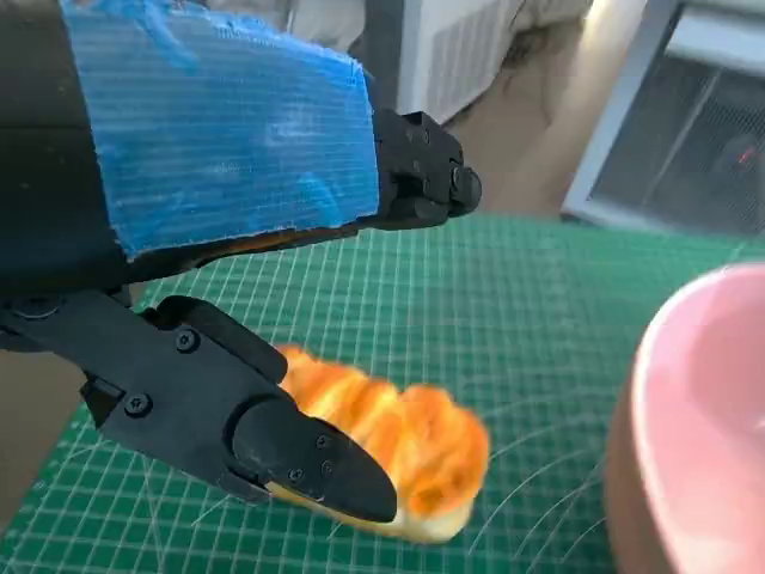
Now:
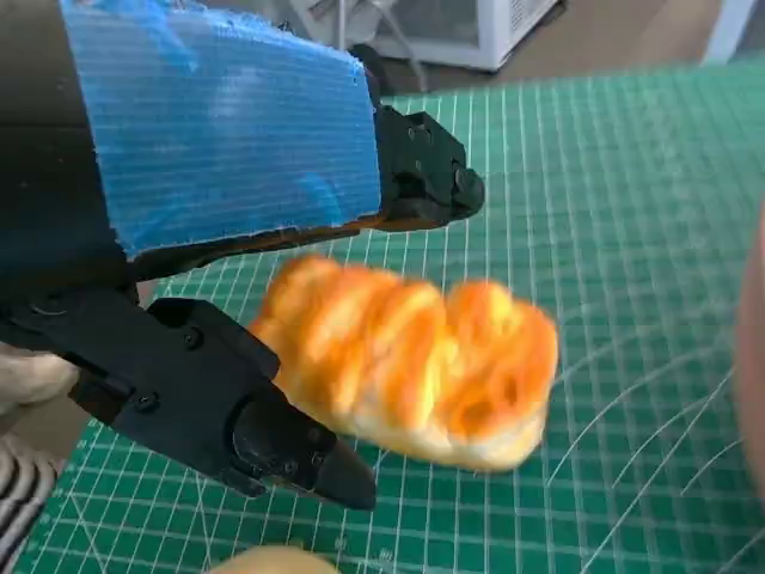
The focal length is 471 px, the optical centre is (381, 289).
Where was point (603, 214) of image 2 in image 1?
[512, 334]
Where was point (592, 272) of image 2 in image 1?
[503, 381]
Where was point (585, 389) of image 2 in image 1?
[495, 477]
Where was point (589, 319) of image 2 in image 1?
[500, 420]
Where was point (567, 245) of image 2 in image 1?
[485, 357]
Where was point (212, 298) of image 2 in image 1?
hidden
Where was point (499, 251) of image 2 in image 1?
[433, 355]
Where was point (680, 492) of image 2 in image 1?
[560, 560]
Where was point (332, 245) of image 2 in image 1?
[292, 330]
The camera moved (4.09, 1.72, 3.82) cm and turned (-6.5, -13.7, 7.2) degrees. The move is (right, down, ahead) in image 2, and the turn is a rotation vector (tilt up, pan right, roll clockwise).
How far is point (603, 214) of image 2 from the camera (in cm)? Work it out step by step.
Match in image 1: (512, 334)
Lens distortion: small
Corrected for the turn = (512, 334) rotated by (6.5, 13.7, -7.2) degrees = (646, 256)
Shift in x = 646 − 603 = 43 px
Pixels from centre = 646 − 381 = 265 px
Depth = (focal length × move right − pixels from centre × move ahead) / shift = (471 × 4.09 − 265 × 3.82) / 43 = (1926.39 − 1012.3) / 43 = 914.09 / 43 = 21.3 cm
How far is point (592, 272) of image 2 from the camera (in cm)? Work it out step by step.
Match in image 1: (503, 381)
Lens distortion: small
Corrected for the turn = (503, 381) rotated by (6.5, 13.7, -7.2) degrees = (639, 308)
Shift in x = 639 − 592 = 47 px
Pixels from centre = 639 − 381 = 258 px
Depth = (focal length × move right − pixels from centre × move ahead) / shift = (471 × 4.09 − 258 × 3.82) / 47 = (1926.39 − 985.56) / 47 = 940.83 / 47 = 20.0 cm
